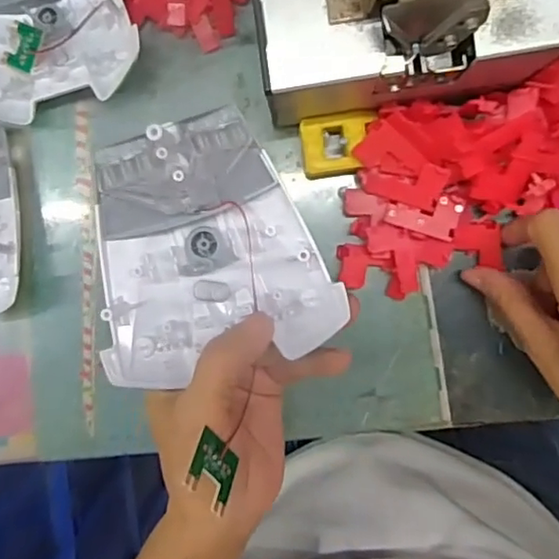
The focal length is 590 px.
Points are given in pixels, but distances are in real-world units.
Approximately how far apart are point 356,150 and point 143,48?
132mm

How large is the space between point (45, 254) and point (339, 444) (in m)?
0.241

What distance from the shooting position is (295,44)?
0.240 metres

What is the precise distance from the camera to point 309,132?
0.301 m

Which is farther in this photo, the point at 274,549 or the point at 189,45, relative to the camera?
the point at 274,549

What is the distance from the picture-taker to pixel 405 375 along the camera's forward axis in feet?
1.083

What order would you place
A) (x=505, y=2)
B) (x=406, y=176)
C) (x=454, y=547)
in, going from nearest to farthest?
(x=505, y=2) < (x=406, y=176) < (x=454, y=547)

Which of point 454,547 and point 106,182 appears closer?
point 106,182

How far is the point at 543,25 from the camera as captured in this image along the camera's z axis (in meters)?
0.235

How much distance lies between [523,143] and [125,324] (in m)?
0.204

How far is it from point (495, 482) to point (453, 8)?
32.4 cm

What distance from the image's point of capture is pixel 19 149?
325 millimetres

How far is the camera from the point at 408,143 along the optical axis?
0.295 meters

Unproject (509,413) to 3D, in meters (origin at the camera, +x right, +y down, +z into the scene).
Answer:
(0.119, 0.069, 0.327)

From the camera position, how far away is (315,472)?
41.6cm

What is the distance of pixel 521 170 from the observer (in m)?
0.293

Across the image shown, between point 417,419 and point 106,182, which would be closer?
point 106,182

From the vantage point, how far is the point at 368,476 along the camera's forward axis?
1.344 feet

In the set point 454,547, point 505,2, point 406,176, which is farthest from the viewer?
point 454,547

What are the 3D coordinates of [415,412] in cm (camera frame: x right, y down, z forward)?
(7.2, 7.0, 33.0)

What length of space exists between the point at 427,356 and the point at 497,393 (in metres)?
0.040

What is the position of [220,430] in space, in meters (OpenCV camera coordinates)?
(-0.024, 0.059, 0.237)

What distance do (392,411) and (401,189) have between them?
0.393 ft
